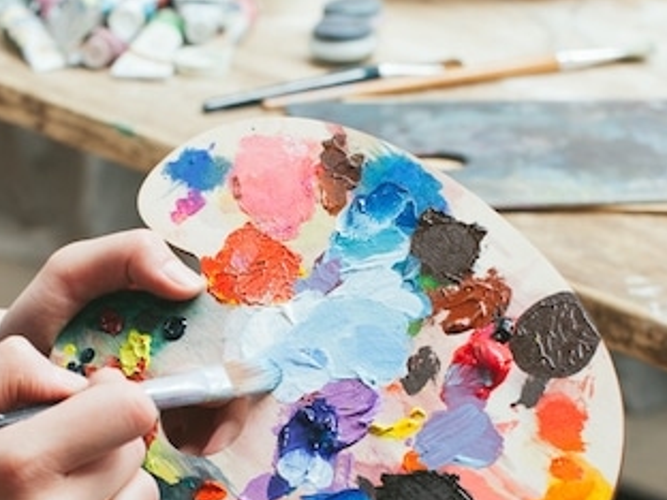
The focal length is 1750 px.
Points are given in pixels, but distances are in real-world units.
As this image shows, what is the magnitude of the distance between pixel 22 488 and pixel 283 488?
17 centimetres

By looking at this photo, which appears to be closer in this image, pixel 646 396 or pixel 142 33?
pixel 142 33

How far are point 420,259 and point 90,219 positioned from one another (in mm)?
2134

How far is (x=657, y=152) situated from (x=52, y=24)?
0.54 meters

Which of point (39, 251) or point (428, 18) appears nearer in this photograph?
point (428, 18)

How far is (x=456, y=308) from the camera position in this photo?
95 centimetres

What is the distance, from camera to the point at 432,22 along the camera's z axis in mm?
1650

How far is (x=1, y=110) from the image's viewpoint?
4.85 feet

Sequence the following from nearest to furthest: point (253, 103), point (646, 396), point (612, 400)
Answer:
point (612, 400) → point (253, 103) → point (646, 396)

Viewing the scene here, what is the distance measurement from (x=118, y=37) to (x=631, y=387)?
55.1 inches

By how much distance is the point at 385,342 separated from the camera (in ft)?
3.09

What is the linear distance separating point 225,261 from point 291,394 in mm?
100

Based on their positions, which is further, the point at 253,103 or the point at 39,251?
the point at 39,251

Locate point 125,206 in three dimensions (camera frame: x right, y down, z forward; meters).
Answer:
(-0.36, -0.08, 3.01)

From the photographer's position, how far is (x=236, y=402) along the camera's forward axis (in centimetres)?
92

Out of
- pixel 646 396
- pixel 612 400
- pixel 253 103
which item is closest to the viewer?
pixel 612 400

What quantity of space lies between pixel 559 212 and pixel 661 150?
0.14m

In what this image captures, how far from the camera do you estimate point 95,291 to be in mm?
949

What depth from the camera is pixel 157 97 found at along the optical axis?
1443 millimetres

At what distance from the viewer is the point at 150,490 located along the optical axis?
83cm

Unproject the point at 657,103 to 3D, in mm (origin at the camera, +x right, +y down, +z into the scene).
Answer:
(260, -117, 1428)

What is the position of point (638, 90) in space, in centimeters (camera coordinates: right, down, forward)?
(25, -13, 148)

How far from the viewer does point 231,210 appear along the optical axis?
996 millimetres
